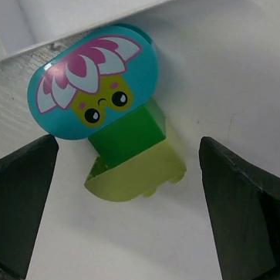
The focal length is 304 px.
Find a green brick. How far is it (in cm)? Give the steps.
Position in the image: (124, 134)
Edges: (121, 118), (141, 152)
Span in pixels = √((141 − 121)² + (152 − 118)²) = 39 px
Actual span ≈ 1.9 cm
Distance = focal length × actual span / span in pixels = 304 × 1.9 / 39 = 14.8 cm
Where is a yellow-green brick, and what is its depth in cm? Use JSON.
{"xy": [135, 171], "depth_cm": 14.5}
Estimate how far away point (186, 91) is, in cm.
16.3
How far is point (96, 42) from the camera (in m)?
0.128
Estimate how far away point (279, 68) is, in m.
0.156
